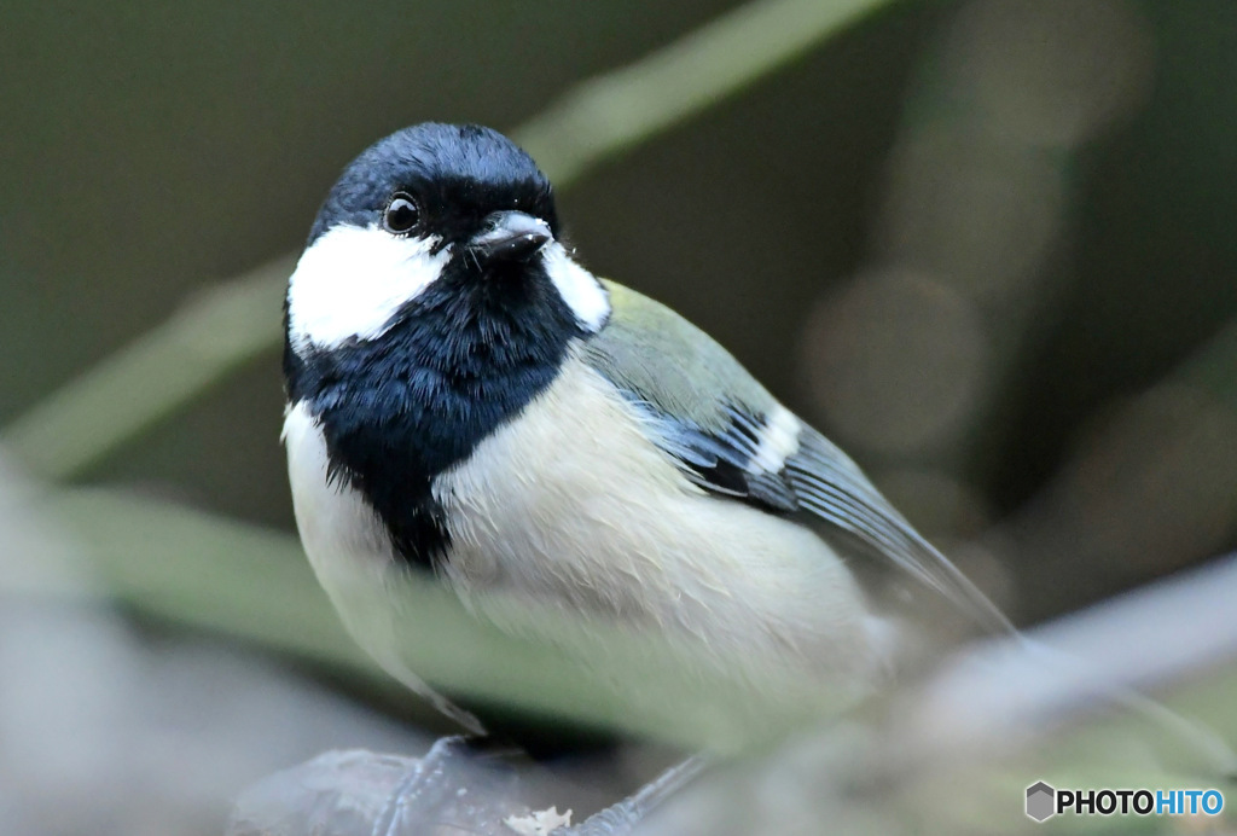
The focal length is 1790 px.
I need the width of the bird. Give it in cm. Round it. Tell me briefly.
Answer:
I'd put it at 4 cm.
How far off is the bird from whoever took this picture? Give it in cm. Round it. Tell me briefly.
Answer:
Roughly 16 cm.
